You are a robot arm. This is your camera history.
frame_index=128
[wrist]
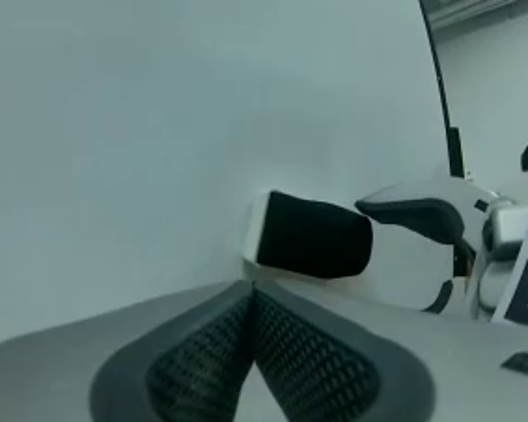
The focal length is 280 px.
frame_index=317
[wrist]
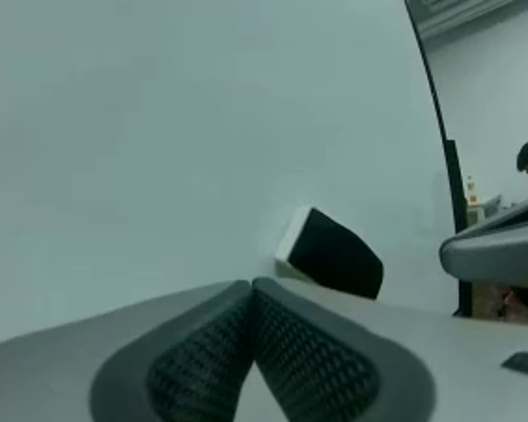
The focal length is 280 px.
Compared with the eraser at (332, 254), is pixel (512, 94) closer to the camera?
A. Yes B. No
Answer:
B. No
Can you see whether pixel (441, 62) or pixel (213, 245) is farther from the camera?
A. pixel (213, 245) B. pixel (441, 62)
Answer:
B. pixel (441, 62)
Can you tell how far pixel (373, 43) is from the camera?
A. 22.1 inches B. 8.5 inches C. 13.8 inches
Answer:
C. 13.8 inches
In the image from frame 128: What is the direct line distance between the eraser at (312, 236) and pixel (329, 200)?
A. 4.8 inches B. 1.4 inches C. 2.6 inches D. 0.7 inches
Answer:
C. 2.6 inches
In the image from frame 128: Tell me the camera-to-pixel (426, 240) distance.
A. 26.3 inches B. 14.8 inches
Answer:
B. 14.8 inches
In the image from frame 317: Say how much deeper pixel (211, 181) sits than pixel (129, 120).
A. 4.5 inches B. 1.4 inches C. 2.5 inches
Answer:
B. 1.4 inches
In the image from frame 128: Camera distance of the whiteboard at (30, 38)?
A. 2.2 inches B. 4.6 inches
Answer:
B. 4.6 inches
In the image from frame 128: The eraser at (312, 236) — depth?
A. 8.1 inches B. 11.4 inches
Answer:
A. 8.1 inches
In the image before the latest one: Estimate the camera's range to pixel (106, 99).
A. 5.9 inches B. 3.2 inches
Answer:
A. 5.9 inches
